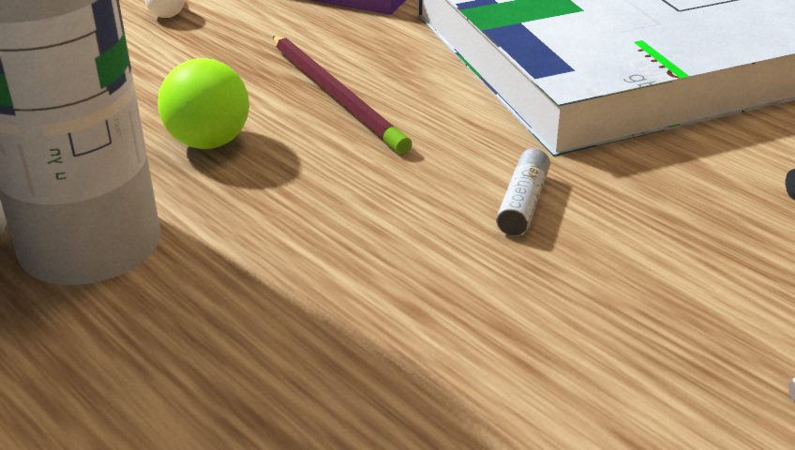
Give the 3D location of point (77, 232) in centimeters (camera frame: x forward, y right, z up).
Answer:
(40.1, -12.5, -0.3)

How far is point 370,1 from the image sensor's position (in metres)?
0.62

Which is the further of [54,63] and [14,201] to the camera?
[14,201]

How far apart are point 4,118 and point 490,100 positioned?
25.1 cm

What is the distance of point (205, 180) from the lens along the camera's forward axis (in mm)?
476

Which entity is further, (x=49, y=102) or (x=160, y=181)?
(x=160, y=181)

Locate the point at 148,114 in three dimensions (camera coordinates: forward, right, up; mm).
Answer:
(525, -127, 56)

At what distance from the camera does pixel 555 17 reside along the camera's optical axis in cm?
54.8

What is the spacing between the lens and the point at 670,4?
56.0 cm

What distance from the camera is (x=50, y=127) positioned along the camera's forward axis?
373 mm

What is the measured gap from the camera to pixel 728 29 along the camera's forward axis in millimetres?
534

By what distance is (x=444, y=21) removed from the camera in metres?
0.58

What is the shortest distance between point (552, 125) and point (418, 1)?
16.1 centimetres

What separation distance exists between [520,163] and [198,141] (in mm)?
150

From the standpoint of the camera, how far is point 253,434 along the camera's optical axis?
351 millimetres

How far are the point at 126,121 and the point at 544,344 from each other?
0.18 m

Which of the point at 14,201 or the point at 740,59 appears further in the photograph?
the point at 740,59
